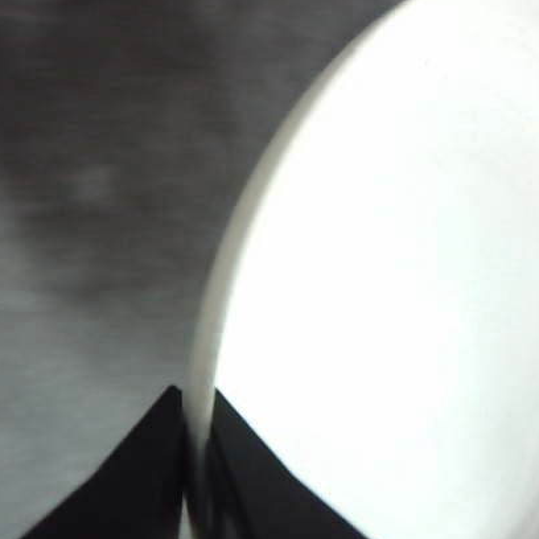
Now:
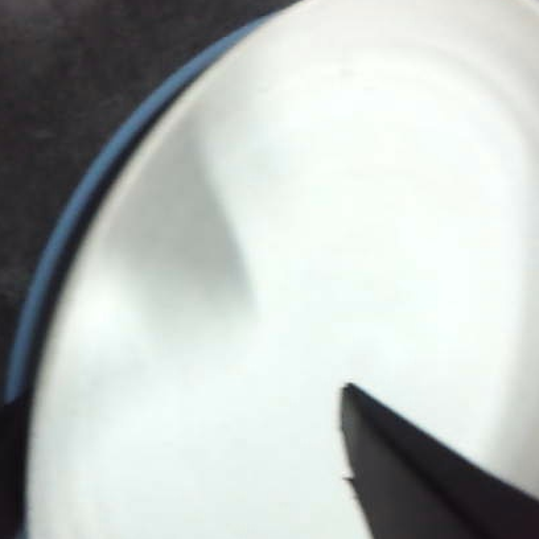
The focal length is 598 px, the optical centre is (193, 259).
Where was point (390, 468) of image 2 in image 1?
on the gripper
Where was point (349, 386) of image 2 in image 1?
on the gripper
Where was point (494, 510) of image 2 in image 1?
on the gripper
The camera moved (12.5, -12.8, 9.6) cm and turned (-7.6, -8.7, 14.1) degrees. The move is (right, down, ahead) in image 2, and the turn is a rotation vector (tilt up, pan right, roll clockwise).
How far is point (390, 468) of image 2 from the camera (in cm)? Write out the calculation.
Match in image 1: it moves with the camera, so can't triangulate
Depth by eye ~ 9.6 cm
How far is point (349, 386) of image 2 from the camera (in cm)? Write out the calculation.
Match in image 1: it moves with the camera, so can't triangulate
Depth by eye ~ 12.0 cm
